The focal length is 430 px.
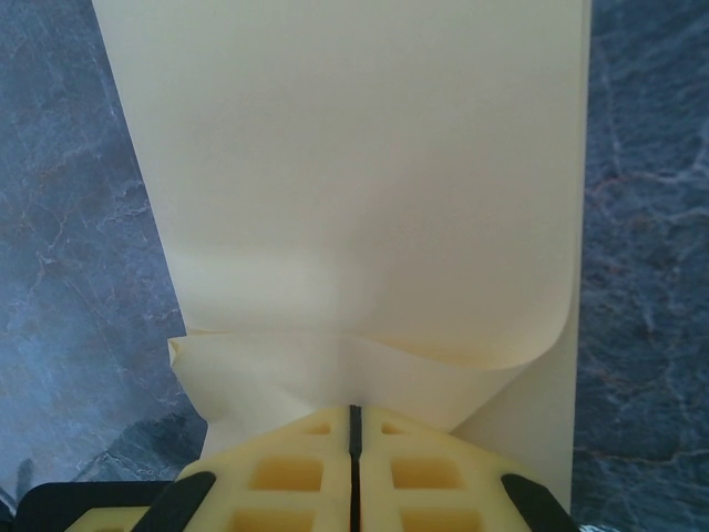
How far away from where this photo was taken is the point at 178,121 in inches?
3.77

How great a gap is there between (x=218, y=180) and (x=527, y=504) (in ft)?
0.268

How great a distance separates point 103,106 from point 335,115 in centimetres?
7.2

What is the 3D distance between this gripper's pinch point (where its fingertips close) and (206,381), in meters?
0.050

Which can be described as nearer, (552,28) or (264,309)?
(552,28)

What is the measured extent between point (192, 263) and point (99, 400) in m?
0.106

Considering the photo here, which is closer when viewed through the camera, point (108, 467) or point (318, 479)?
point (318, 479)

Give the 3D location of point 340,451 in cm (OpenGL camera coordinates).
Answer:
(-0.3, -3.1, -7.0)

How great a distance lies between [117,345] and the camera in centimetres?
14.8

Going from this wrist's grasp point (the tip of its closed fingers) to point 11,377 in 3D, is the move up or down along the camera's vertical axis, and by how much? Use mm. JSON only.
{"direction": "down", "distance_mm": 28}

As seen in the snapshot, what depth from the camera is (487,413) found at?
76mm

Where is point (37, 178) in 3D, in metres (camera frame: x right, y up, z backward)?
(-0.107, 0.028, -0.143)

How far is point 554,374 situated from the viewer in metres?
0.067

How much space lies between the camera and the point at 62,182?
13.4 cm

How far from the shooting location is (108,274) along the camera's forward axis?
136mm

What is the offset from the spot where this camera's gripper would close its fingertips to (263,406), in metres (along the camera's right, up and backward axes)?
(-0.025, -0.001, -0.017)

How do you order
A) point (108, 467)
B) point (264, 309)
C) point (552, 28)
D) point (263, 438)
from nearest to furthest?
point (552, 28) < point (263, 438) < point (264, 309) < point (108, 467)

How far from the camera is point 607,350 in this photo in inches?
2.42

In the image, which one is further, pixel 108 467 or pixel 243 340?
pixel 108 467

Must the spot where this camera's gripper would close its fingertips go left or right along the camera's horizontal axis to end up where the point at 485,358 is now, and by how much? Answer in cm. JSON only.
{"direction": "right", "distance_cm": 2.1}

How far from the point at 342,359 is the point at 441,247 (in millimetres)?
35

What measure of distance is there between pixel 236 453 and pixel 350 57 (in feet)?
0.217

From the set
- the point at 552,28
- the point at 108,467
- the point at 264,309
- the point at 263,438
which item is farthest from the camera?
the point at 108,467

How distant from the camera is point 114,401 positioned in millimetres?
165

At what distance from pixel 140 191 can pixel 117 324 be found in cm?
5.5

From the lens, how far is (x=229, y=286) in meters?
0.103

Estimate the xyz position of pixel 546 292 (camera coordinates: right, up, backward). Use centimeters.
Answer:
(2.8, -0.4, -6.4)
